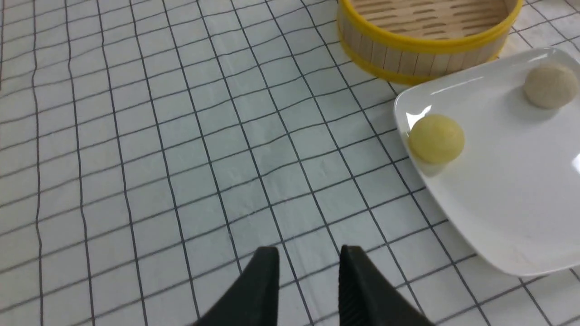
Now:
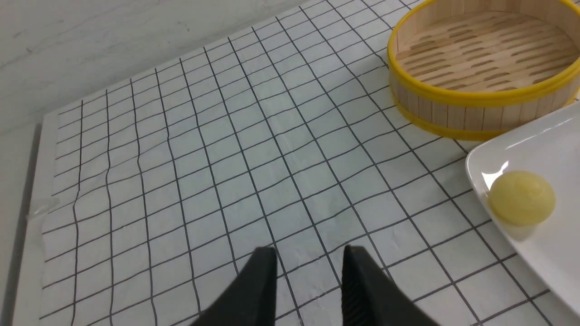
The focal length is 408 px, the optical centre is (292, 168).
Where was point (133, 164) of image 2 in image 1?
[63, 67]
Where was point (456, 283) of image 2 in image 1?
[371, 209]
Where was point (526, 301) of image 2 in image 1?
[427, 228]
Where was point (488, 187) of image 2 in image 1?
[410, 127]
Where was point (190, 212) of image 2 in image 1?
[123, 125]
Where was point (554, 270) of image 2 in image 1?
[453, 203]
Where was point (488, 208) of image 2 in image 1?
[407, 147]
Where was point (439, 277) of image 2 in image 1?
[357, 203]
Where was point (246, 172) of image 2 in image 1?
[185, 90]
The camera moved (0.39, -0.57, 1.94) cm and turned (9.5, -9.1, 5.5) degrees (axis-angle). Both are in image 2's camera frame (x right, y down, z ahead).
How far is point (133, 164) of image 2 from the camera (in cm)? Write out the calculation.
Match in image 1: (63, 67)
Lens distortion: small
Without the rotation = (63, 67) rotated by (-9.5, 9.1, -5.5) degrees = (141, 158)
Disparity in x = 141 - 133 = 8 px, too small to triangulate
Estimated depth: about 62.7 cm
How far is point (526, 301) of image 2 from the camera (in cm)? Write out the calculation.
Match in image 1: (427, 228)
Lens distortion: small
Without the rotation = (427, 228) rotated by (-9.5, 9.1, -5.5) degrees = (520, 288)
Disparity in y = 288 - 301 = -13 px
Pixels from centre = 288 - 168 = 120 px
Depth = (focal length * move down - pixels from centre * move ahead) / disparity = (408 * (-0.57) - 120 * 1.94) / (-13) = (-232.56 - 232.8) / (-13) = -465.36 / (-13) = 35.8 cm
